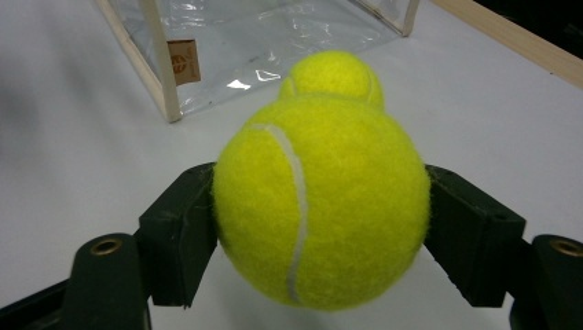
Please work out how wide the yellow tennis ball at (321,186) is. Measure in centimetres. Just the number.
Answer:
5.0
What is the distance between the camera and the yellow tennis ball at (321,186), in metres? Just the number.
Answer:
0.056
